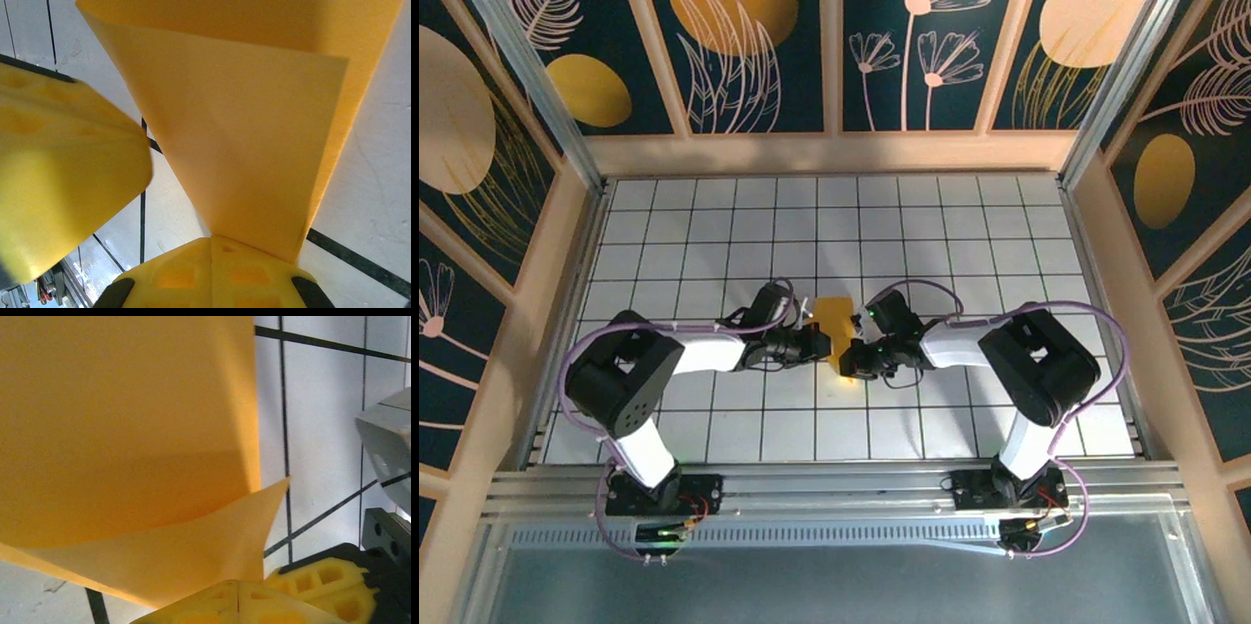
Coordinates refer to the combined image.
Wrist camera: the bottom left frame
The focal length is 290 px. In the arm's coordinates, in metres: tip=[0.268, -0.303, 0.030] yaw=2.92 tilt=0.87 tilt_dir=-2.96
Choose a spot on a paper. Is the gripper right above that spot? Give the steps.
Paper: pixel (130, 423)
Going straight down, the gripper lands at: (202, 580)
Error right in the picture ≈ -0.023 m
Error up in the picture ≈ 0.055 m
Picture right, in the arm's axes = (cos(yaw), sin(yaw)) = (cos(2.92), sin(2.92)) = (-0.976, 0.220)
Picture up, in the arm's axes = (-sin(yaw), cos(yaw)) = (-0.220, -0.976)
Move = error right × picture right + error up × picture up = -0.023 × (-0.976, 0.220) + 0.055 × (-0.220, -0.976) = (0.010, -0.059) m
Target = tip + move = (0.268, -0.303) + (0.010, -0.059) = (0.278, -0.362) m
Length of the move = √(0.010² + (-0.059)²) = 0.060 m
Lined up (within 0.02 m)? 0.060 ≥ 0.02, so no
